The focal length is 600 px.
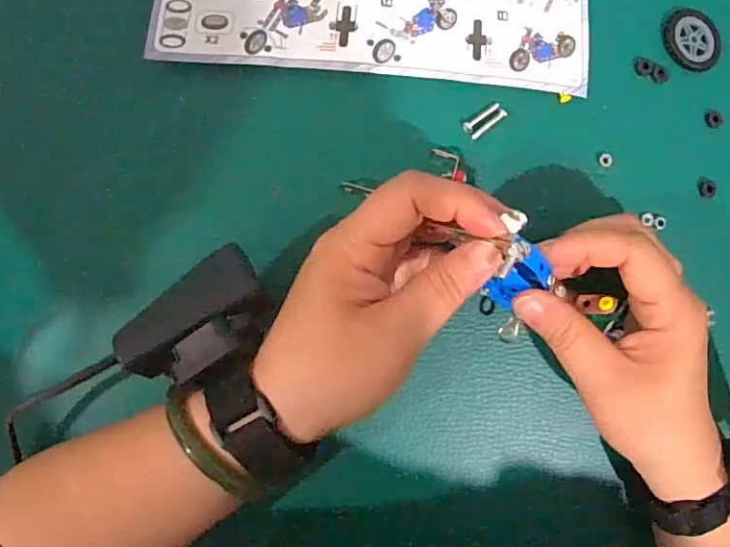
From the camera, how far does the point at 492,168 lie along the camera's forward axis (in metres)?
0.288

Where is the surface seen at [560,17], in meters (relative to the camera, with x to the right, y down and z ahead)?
(0.103, -0.134, 0.280)

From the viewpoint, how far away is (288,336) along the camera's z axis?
0.227 m

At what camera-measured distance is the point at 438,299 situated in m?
0.228

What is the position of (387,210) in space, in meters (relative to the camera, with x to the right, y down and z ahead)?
(0.009, -0.024, 0.222)

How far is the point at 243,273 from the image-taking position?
0.247 metres

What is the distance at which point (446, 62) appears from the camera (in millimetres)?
279

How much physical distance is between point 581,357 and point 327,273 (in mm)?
113

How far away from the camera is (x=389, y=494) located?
312 millimetres

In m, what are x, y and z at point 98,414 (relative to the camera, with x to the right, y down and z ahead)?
(-0.146, 0.080, 0.296)

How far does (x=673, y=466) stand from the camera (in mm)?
238

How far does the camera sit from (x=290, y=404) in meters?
0.223

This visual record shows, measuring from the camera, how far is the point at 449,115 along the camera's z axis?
28.7 cm
